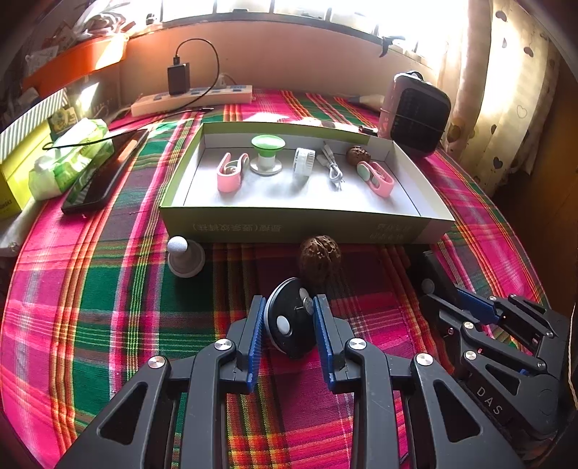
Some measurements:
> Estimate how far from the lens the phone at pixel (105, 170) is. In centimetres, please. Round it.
~19 cm
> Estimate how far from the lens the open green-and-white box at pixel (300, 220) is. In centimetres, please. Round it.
~14 cm
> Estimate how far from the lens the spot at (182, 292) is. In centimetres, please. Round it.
~13 cm
